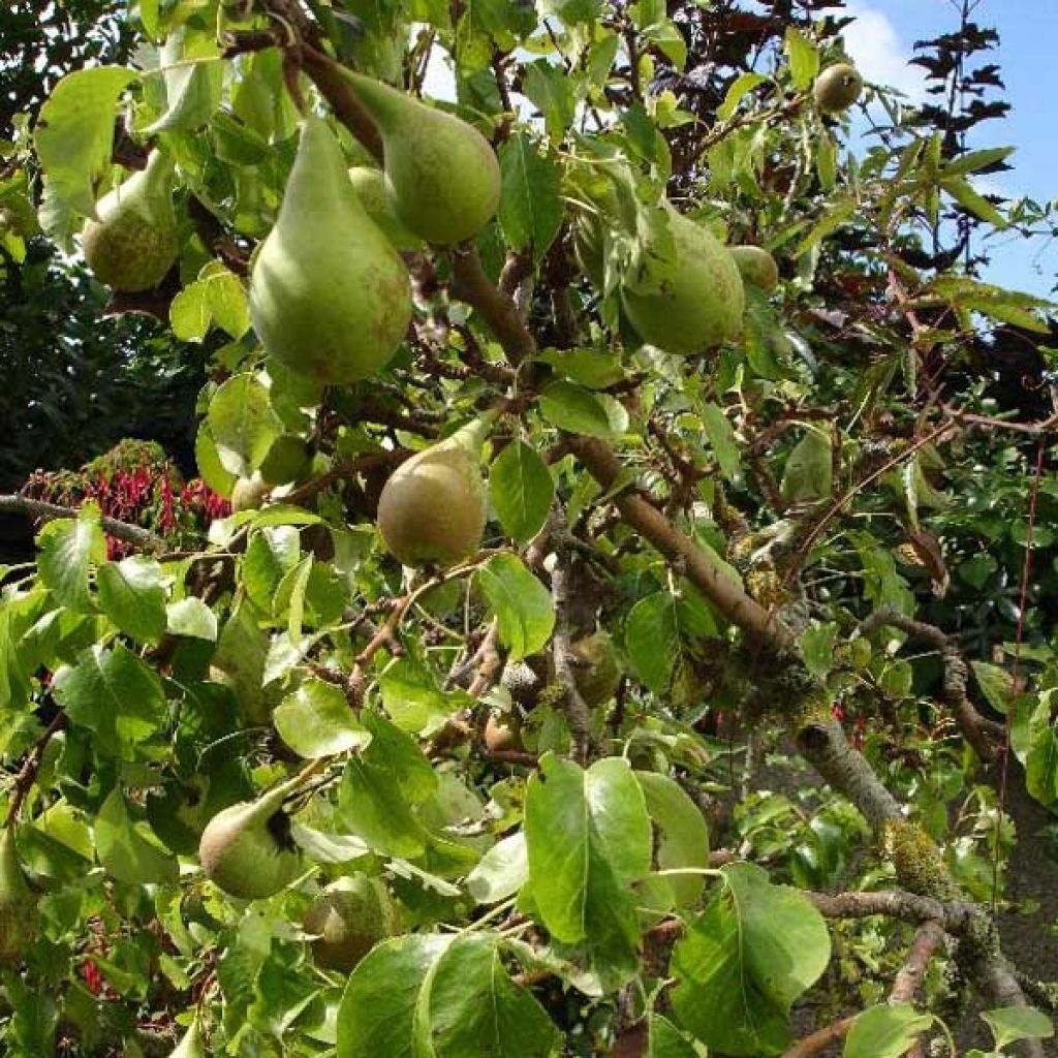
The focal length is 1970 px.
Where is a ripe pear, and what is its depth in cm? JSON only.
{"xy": [328, 273], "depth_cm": 77.5}
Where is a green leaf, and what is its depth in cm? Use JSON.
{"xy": [586, 850], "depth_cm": 70.8}
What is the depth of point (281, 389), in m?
0.99
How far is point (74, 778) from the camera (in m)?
0.99
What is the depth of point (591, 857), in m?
0.71
